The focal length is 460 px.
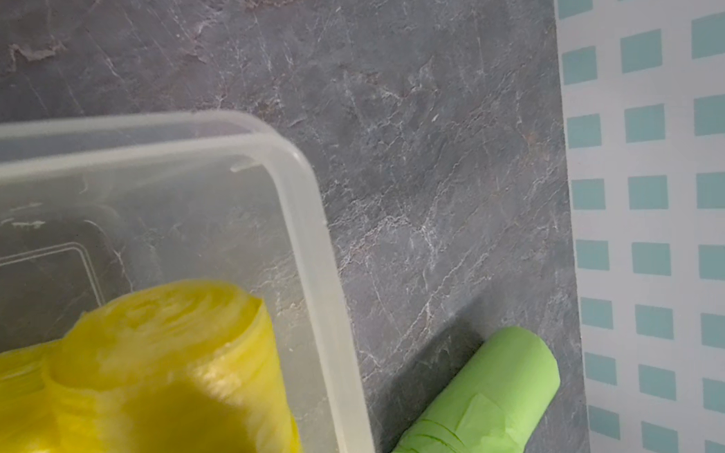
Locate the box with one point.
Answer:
(316, 238)

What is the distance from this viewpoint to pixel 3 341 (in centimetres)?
12.2

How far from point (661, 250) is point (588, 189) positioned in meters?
0.081

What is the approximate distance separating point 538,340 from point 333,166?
0.593 ft

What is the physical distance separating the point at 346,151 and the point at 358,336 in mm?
89

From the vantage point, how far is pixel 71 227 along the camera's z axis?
137mm

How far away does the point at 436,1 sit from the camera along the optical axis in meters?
0.296

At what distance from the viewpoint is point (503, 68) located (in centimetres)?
36.1

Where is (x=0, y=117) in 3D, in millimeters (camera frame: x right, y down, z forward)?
(-107, -31, 121)

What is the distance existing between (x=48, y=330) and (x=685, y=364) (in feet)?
1.811

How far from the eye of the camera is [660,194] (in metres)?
0.484

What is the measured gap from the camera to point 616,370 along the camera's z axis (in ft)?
1.790

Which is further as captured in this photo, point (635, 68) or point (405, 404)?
point (635, 68)

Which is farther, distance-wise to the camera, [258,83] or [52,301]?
[258,83]

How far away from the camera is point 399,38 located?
0.878ft

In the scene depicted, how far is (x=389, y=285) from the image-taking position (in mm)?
262

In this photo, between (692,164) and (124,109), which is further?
(692,164)

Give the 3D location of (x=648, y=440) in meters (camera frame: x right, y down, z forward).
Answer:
(0.288, 0.208, 0.541)
